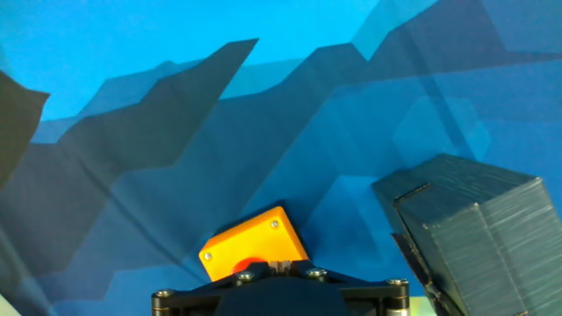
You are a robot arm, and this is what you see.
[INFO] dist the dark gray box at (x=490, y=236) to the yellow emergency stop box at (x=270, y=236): 17 cm
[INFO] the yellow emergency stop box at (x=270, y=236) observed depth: 34 cm
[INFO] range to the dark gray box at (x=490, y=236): 24 cm
